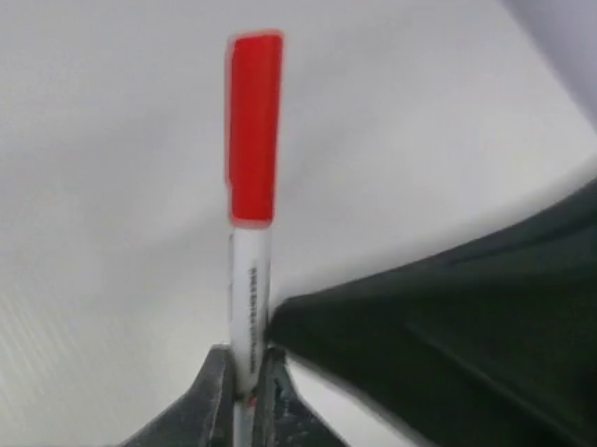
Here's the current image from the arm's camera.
How broad is the red cap at pixel (256, 52) in cm? No need to be exact. Leave out the unit.
1
What's the real length of the red cap at pixel (256, 52), longest dimension in cm? No need to be exact. Leave out the unit.
4
Along the viewing direction, how far away is the red cap at pixel (256, 52) in cm? No need to be exact. Leave out the unit.
11
